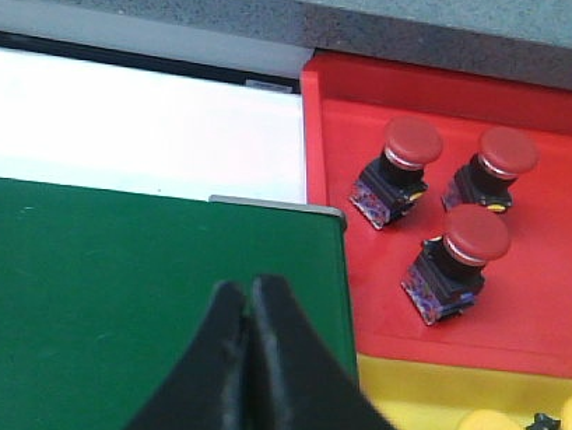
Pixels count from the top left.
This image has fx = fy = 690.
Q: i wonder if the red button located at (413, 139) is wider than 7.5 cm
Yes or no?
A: No.
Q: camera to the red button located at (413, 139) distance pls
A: 43.0 cm.
